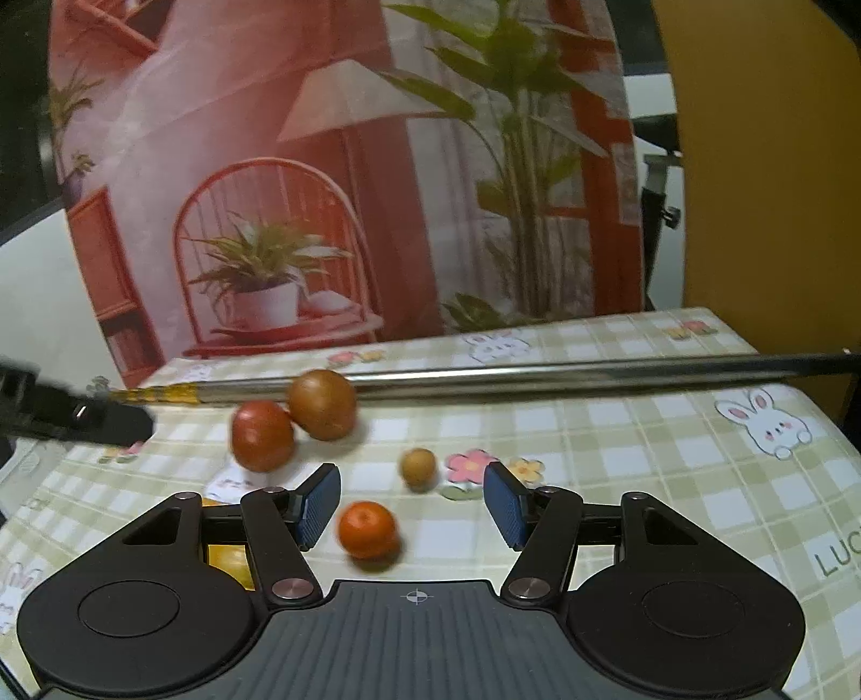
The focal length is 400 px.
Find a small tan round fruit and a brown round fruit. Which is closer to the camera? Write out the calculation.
Small tan round fruit: pixel (418, 467), depth ≈ 28.4 cm
Brown round fruit: pixel (322, 404), depth ≈ 33.5 cm
Comparison: 28.4 < 33.5
Answer: small tan round fruit
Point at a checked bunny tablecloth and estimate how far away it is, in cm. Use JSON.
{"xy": [646, 457], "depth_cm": 26.1}
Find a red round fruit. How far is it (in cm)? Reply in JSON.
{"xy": [262, 435], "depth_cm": 31.5}
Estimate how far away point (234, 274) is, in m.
0.719
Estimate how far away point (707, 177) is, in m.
0.378
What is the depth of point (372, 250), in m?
0.682
